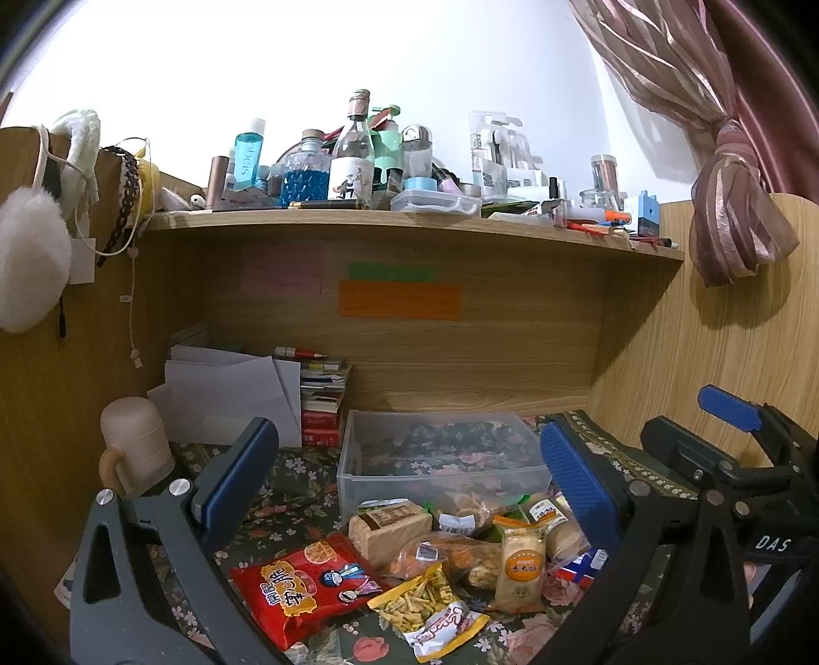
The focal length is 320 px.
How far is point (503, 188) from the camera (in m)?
0.445
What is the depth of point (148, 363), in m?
0.313
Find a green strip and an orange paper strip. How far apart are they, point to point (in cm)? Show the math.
Green strip: at (359, 271), depth ≈ 50.9 cm
Orange paper strip: at (359, 298), depth ≈ 51.9 cm
Offset across the image ≈ 4.5 cm
Depth offset = 51.9 − 50.9 = 1.0 cm
Straight-line distance = √(offset across the image² + depth offset²) = √(4.5² + 1.0²) = 4.6 cm
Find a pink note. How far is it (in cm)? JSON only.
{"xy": [282, 268], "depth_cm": 49.3}
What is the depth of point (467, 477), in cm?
30.8
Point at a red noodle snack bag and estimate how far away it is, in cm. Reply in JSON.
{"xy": [325, 580], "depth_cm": 18.7}
